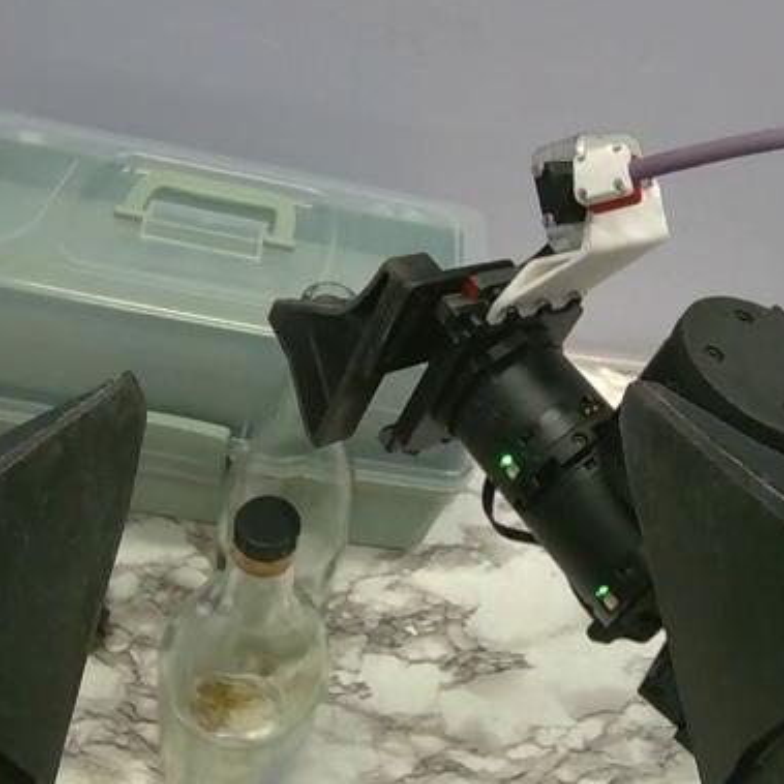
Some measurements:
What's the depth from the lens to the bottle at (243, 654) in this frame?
about 0.389 m
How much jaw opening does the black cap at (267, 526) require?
about 0.027 m
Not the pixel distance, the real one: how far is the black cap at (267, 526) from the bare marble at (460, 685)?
about 0.300 m
